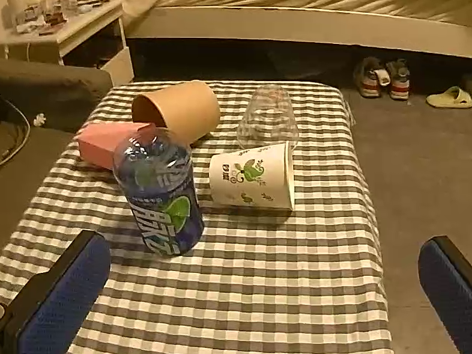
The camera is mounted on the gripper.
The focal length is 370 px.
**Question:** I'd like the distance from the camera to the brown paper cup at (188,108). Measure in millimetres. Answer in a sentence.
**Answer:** The brown paper cup at (188,108) has a depth from the camera of 443 mm.

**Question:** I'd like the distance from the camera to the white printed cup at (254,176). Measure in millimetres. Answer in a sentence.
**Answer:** The white printed cup at (254,176) has a depth from the camera of 359 mm.

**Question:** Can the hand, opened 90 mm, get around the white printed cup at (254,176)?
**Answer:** Yes.

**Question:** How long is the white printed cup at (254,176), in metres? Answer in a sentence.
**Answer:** The span of the white printed cup at (254,176) along its longest direction is 0.086 m.

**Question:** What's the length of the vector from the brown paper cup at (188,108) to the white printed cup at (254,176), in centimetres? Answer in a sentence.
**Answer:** The brown paper cup at (188,108) and the white printed cup at (254,176) sit about 13.8 cm from each other.

